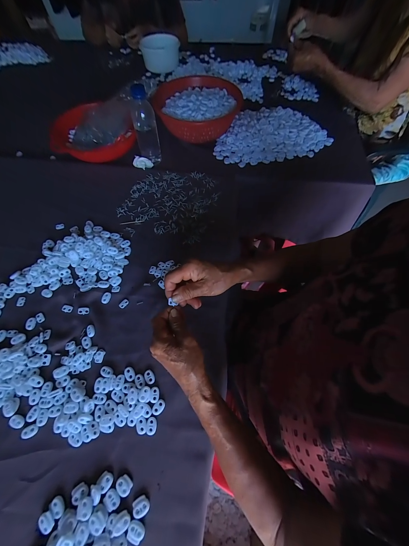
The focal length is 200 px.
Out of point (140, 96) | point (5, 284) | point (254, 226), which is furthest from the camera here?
point (254, 226)

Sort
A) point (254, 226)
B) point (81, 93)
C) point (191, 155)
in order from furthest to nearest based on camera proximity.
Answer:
1. point (81, 93)
2. point (254, 226)
3. point (191, 155)

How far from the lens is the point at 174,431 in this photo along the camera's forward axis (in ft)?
1.023

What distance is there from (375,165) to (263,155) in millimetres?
512

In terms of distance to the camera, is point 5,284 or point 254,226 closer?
point 5,284

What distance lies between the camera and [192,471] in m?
0.290

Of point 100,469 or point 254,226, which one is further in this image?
point 254,226

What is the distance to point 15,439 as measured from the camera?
0.993 ft

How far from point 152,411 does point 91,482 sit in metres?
0.112

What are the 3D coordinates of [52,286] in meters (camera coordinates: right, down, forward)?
(-0.307, 0.028, 0.411)

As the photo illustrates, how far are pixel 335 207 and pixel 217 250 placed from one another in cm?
44.6

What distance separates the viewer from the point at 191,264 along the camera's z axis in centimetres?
29.9

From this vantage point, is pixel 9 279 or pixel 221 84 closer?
pixel 9 279

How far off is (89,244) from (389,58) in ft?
2.935

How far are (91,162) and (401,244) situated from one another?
68.2cm

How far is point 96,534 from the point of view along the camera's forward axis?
10.08 inches

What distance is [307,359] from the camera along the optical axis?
8.90 inches

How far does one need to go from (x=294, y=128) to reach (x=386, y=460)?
2.468ft

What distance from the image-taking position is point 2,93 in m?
0.876

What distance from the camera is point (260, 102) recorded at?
0.750 meters

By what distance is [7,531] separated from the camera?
0.871 feet

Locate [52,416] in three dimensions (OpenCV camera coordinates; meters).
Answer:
(-0.235, 0.222, 0.316)

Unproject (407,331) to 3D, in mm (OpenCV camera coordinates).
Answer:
(153, 44, 154)
